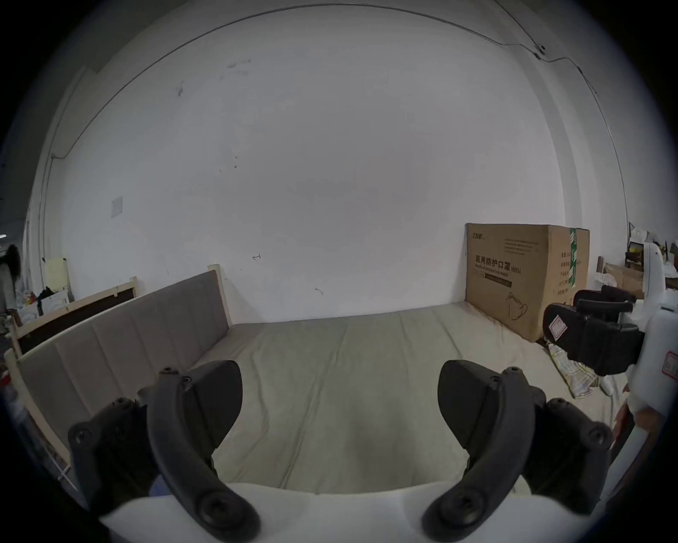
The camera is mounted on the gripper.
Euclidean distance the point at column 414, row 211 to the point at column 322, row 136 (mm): 653
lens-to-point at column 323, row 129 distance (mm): 923
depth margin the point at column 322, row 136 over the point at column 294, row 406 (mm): 442
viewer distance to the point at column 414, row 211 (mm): 1029
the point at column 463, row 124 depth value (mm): 887
